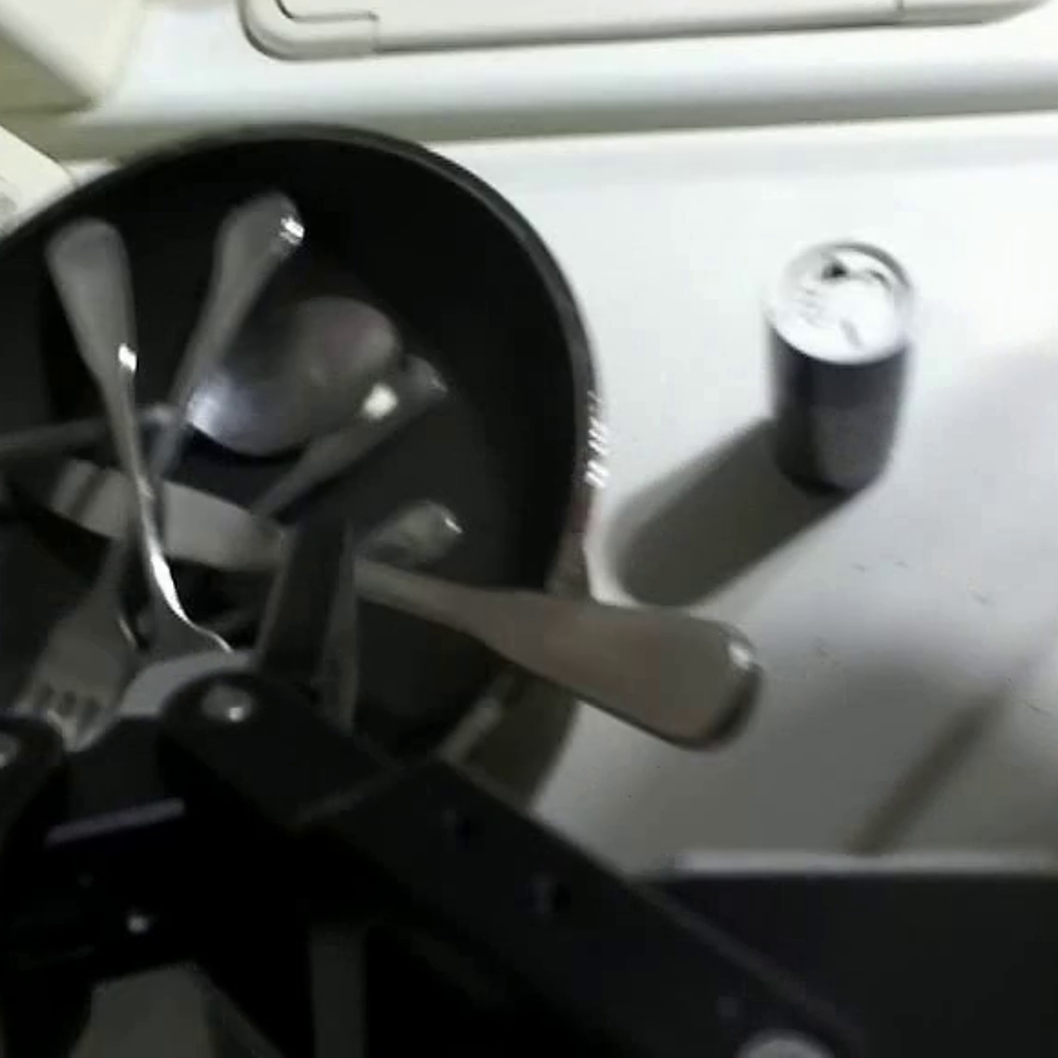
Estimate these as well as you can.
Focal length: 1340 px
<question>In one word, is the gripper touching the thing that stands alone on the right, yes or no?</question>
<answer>No</answer>
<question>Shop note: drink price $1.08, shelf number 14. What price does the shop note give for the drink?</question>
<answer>The note gives a drink price of $1.08.</answer>
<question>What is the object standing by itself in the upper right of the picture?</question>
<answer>A drink can</answer>
<question>Can you estimate how wide the small can located at x=840, y=374 actually is, in cm?</question>
<answer>3 centimeters</answer>
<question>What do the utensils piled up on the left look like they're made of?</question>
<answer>Shiny metal</answer>
